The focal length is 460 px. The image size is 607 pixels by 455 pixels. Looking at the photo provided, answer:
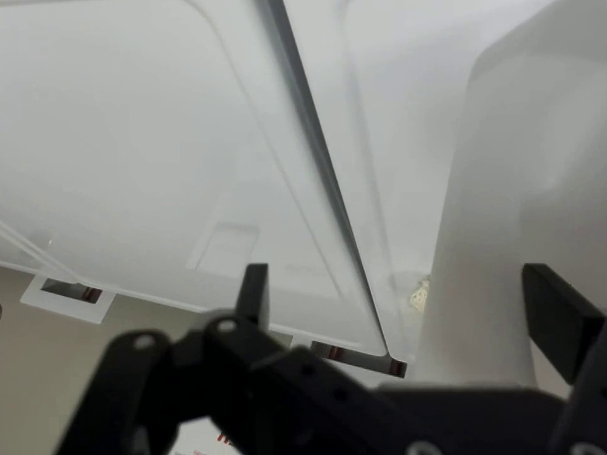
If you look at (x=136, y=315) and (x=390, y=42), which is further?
(x=136, y=315)

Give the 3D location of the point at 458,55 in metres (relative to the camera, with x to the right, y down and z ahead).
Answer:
(0.081, -0.090, 0.242)

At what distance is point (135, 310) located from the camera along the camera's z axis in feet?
3.597

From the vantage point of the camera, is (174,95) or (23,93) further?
(23,93)

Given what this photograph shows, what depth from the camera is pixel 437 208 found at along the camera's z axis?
1.189 ft

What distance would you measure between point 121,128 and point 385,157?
9.49 inches

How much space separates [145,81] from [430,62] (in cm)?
21.1

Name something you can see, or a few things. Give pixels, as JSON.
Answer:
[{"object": "bottle", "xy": [479, 253]}]

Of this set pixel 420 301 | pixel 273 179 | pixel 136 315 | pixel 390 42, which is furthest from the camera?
pixel 136 315

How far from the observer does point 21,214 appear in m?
0.736

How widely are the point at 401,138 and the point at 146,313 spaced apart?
92.6cm

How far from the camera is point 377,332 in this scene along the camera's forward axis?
2.176 ft

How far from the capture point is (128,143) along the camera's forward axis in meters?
0.434

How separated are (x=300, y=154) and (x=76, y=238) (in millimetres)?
531

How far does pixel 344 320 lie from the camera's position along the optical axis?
0.664 m

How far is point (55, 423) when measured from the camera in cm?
100.4

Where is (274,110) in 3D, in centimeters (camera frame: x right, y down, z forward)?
(-2.0, -8.2, 32.6)

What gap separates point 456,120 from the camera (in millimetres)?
280
